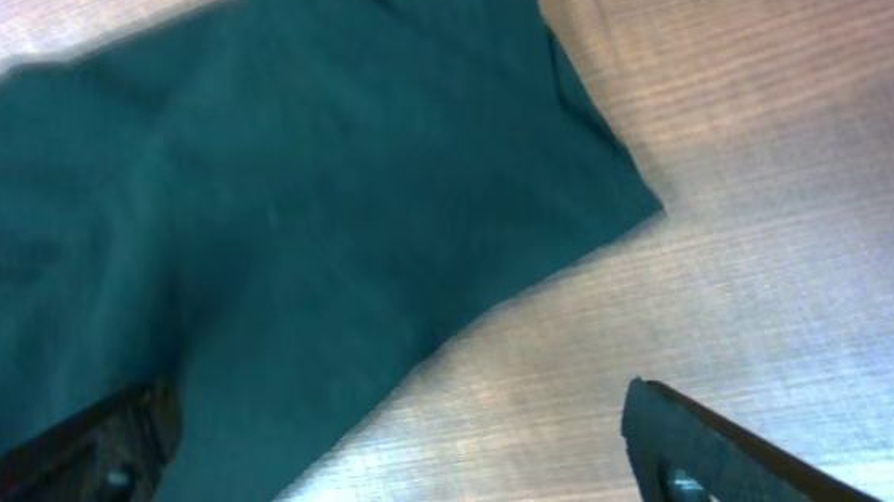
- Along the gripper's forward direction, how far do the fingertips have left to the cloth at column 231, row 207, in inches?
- 3.9 in.
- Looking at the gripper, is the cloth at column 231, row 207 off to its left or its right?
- Left.
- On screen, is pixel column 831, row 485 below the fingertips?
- Yes.
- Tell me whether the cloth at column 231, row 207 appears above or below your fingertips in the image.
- Above.
